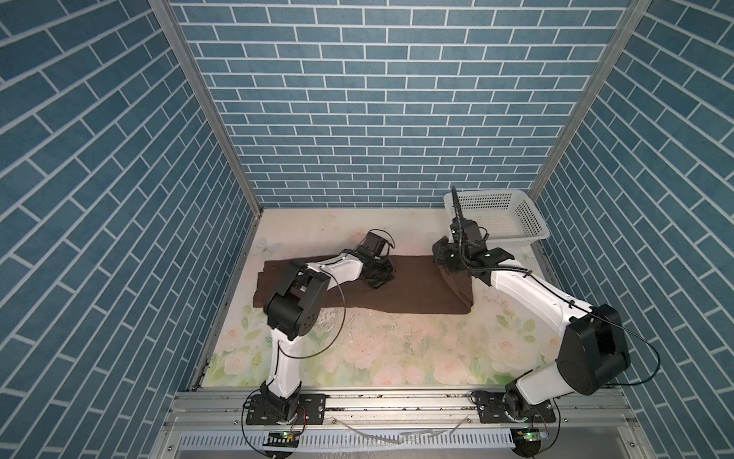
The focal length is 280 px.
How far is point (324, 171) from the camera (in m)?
1.119
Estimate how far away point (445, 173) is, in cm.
112.9
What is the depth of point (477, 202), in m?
1.189
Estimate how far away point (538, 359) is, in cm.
84.3
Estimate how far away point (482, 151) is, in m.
1.054
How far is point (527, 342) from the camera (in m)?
0.876
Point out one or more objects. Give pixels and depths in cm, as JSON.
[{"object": "aluminium front mounting rail", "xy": [221, 409], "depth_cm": 76.6}]
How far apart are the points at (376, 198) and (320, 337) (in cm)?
61.8
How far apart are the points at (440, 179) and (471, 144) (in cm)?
18.4
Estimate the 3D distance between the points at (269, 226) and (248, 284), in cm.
28.4
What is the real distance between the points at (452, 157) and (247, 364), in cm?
98.0
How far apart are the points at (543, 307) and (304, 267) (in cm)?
46.1
